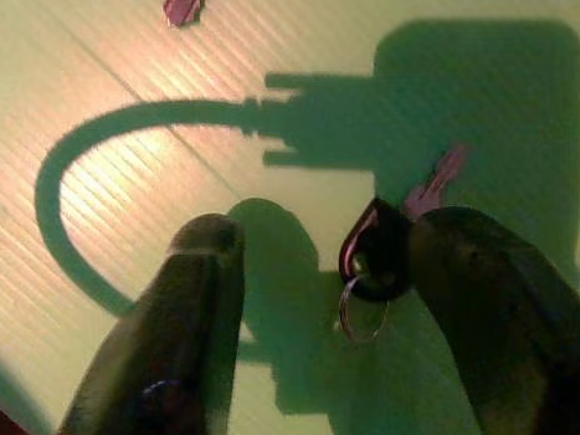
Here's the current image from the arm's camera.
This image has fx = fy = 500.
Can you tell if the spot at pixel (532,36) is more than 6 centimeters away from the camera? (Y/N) Y
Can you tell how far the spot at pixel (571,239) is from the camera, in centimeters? About 12.6 centimeters
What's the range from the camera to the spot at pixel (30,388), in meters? About 0.133 meters
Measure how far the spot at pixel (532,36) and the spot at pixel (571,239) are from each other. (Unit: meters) About 0.051 meters
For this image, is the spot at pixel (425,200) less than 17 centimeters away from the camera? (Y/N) Y
